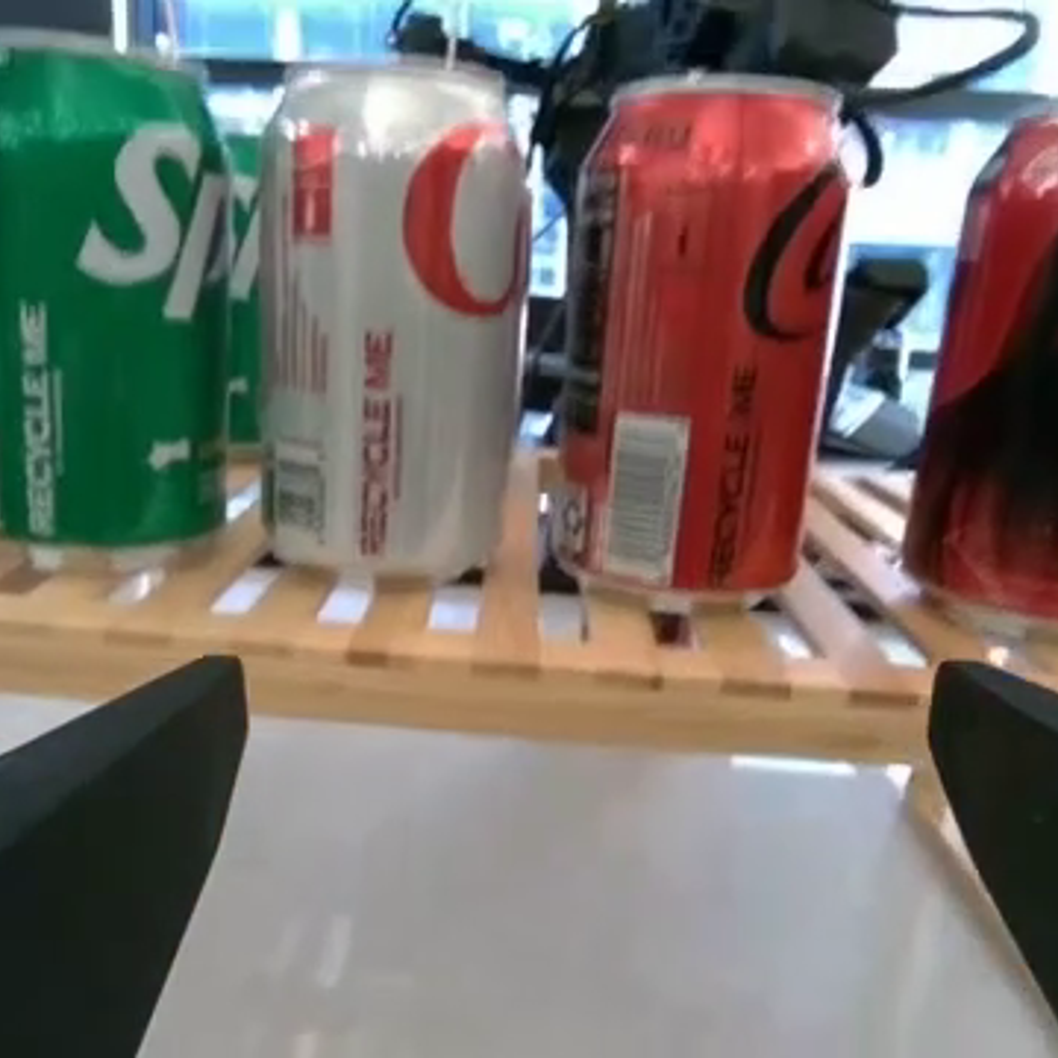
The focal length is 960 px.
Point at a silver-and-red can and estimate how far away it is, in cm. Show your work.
Position in the image: (392, 224)
Edges: (395, 66), (395, 574)
Size in the image = 574 − 66 = 508 px
Physical size ≈ 11.8 cm
Distance = focal length × physical size / size in the image = 960 × 11.8 / 508 = 22.3 cm
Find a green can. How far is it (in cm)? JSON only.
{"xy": [92, 195], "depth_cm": 21.3}
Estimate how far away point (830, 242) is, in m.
0.22
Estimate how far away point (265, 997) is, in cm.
34.3
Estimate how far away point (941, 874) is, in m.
0.44
